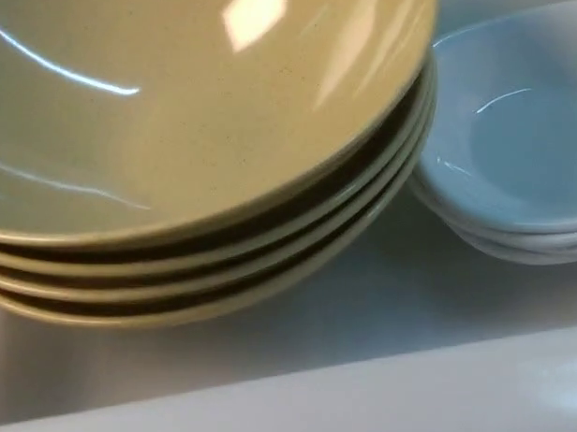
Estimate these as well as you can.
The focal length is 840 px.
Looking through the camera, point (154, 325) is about 11.8 inches away.
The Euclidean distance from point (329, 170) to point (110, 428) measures 4.5 inches.
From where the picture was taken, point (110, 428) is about 8.2 inches away.
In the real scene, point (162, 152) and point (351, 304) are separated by 4.5 inches, point to point.
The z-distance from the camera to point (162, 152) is 15.9 inches.
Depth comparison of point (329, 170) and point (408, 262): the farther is point (408, 262).
